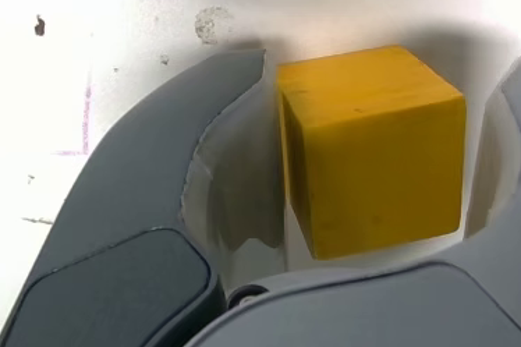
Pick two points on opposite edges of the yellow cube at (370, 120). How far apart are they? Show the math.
Real size ≈ 5.5 cm
Edges: (359, 51), (391, 244)
Size in the image = sqrt((391 - 359)^2 + (244 - 51)^2) = 196 px
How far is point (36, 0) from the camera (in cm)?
13.8
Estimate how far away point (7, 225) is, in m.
0.162
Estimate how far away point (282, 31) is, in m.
0.154
